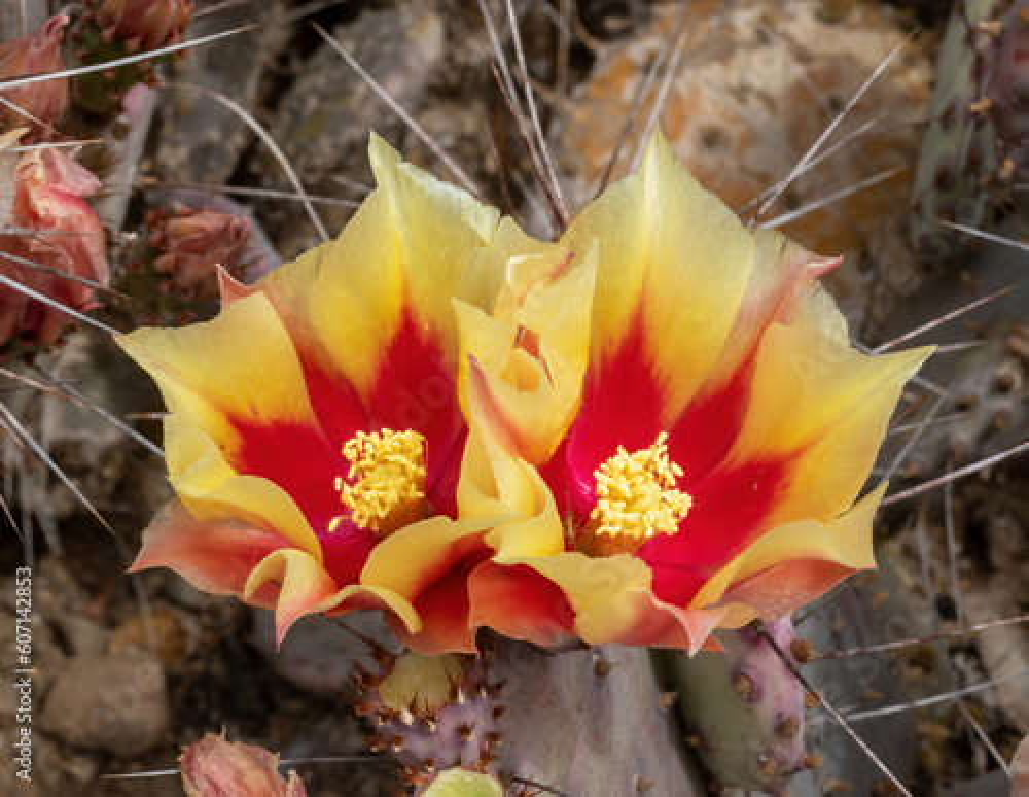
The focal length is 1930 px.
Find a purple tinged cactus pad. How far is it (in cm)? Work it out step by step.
Pixel: (743, 709)
Edges: (727, 631), (762, 789)
Apparent size = √((762 - 727)² + (789 - 631)²) = 162 px
Actual size ≈ 2.0 cm
Depth = focal length × actual size / apparent size = 1930 × 2.0 / 162 = 23.8 cm
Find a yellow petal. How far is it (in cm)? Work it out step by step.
Pixel: (665, 272)
Edges: (651, 139), (678, 414)
Apparent size = √((678 - 651)² + (414 - 139)²) = 276 px
Actual size ≈ 3.0 cm
Depth = focal length × actual size / apparent size = 1930 × 3.0 / 276 = 21.0 cm
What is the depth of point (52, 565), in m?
0.344
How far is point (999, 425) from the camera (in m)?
0.295
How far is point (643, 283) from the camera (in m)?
0.211
